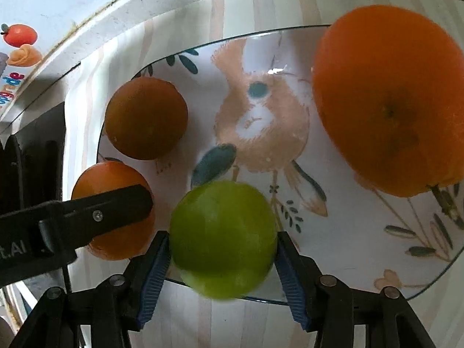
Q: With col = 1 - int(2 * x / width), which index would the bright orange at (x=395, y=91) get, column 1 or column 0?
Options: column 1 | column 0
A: column 0
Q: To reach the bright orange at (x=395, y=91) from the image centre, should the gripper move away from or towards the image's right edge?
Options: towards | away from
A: towards
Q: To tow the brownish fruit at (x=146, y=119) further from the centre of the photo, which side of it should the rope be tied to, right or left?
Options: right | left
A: left
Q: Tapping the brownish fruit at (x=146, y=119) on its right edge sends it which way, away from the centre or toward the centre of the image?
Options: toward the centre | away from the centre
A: away from the centre
